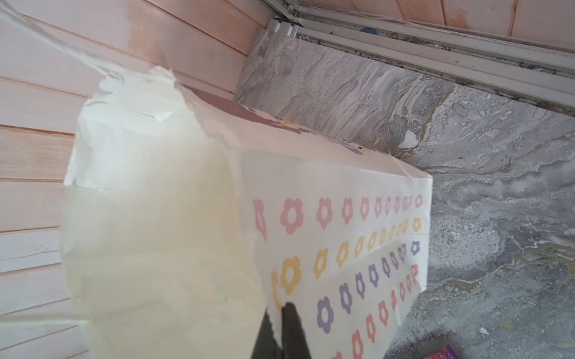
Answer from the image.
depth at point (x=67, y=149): 34.3 centimeters.
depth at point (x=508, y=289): 25.9 centimeters.
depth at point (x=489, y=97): 26.5 centimeters.
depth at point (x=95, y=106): 18.3 centimeters.
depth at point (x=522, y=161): 25.3 centimeters.
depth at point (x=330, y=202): 11.1 centimeters.
